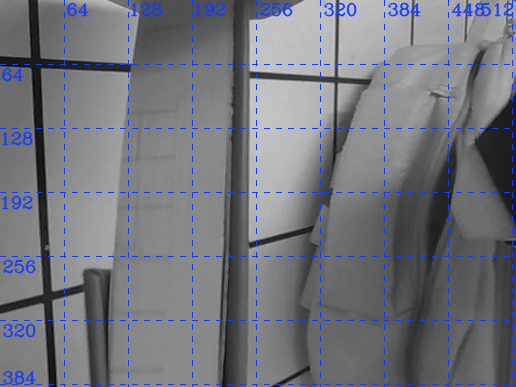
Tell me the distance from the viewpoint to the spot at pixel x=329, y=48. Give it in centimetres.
around 29.9cm
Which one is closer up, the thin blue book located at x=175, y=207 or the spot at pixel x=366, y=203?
the thin blue book located at x=175, y=207
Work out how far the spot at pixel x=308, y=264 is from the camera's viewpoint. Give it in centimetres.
around 31.2cm
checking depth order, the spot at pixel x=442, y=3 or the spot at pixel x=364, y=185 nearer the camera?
the spot at pixel x=364, y=185
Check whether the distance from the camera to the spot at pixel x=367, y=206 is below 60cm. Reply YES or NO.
YES
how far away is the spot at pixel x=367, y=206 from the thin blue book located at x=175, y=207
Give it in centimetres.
around 21.8cm
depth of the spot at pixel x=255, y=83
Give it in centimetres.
around 25.7cm
